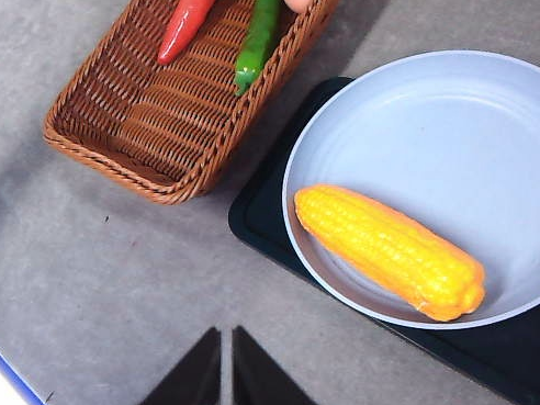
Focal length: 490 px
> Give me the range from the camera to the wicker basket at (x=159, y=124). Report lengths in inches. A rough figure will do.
Depth: 18 in.
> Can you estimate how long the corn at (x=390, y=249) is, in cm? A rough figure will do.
13 cm end to end.
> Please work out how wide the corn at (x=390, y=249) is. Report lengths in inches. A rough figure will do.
Roughly 2 in.
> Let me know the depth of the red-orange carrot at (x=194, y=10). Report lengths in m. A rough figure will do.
0.47 m.
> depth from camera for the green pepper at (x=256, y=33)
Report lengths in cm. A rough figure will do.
I'd say 43 cm.
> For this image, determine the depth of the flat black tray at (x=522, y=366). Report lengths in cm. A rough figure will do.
It's roughly 28 cm from the lens.
